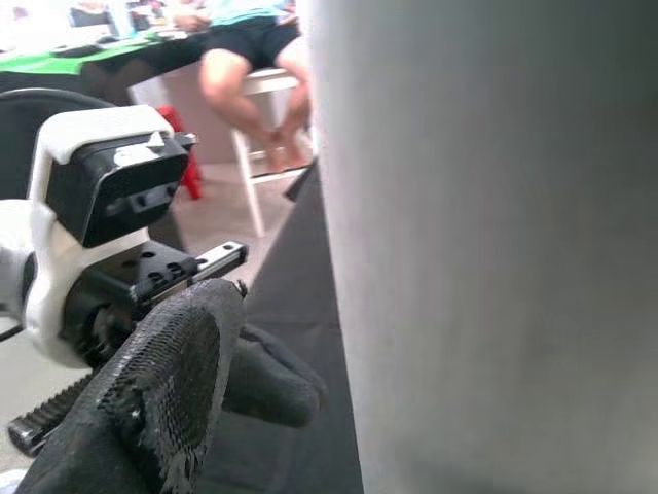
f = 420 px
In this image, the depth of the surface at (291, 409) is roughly 14 centimetres.
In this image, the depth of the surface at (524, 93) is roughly 7 centimetres.
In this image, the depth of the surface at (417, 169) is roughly 8 centimetres.
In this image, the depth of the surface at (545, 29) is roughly 6 centimetres.
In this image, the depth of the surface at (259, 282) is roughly 37 centimetres.
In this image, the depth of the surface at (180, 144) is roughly 16 centimetres.
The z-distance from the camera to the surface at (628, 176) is 7 centimetres.
